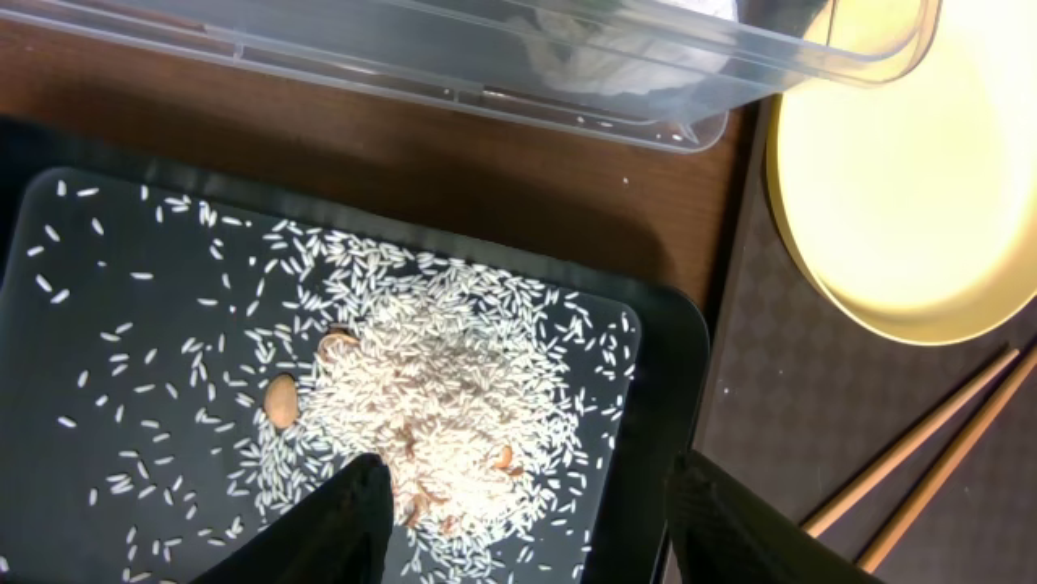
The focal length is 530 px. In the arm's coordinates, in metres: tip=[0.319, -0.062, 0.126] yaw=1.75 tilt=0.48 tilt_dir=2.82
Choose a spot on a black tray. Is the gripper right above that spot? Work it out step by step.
Black tray: at (38, 151)
Spot straight below the gripper: (446, 360)
Offset right in the picture ~ -0.140 m
Offset up in the picture ~ 0.076 m
Picture right, in the arm's axes = (cos(yaw), sin(yaw)) = (cos(1.75), sin(1.75)) = (-0.178, 0.984)
Picture up, in the arm's axes = (-sin(yaw), cos(yaw)) = (-0.984, -0.178)
Move = offset right * picture right + offset up * picture up = -0.140 * (-0.178, 0.984) + 0.076 * (-0.984, -0.178) = (-0.050, -0.151) m
Goal = tip + move = (0.319, -0.062) + (-0.050, -0.151) = (0.269, -0.213) m
Distance to move = sqrt((-0.050)**2 + (-0.151)**2) = 0.159 m
Lined up (within 0.02 m)? 0.159 >= 0.02, so no
